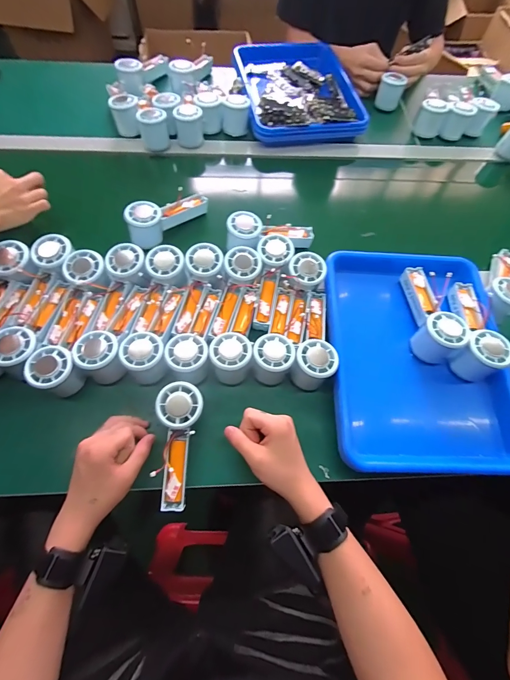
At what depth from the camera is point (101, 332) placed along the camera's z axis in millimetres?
429

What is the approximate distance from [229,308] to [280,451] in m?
0.22

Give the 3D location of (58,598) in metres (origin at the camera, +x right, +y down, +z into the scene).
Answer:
(-0.208, 0.272, 0.334)

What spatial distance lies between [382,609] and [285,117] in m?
0.82

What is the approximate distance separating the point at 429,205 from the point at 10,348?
1179 mm

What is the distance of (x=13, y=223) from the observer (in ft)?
1.63

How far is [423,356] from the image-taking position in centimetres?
48.4

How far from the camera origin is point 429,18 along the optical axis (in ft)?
3.01

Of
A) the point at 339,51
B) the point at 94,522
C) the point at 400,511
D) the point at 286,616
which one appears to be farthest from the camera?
the point at 339,51

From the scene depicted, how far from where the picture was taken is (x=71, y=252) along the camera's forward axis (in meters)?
0.48

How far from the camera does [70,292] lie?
47.6 cm

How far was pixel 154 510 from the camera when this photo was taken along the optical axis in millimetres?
1011

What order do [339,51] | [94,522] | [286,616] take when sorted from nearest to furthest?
[94,522]
[286,616]
[339,51]

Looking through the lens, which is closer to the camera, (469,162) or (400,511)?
(400,511)

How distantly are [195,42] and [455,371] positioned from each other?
6.615 feet

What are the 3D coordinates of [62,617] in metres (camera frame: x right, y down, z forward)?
(-0.204, 0.293, 0.335)

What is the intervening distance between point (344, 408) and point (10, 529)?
1.898 ft

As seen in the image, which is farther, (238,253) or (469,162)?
(469,162)

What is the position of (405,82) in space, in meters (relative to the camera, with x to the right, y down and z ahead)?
(0.349, -0.599, 0.753)

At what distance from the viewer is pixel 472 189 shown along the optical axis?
97.2 cm

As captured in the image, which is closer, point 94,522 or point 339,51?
point 94,522

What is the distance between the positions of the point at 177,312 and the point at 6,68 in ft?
2.60

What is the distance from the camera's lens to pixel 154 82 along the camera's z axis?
75.7 centimetres
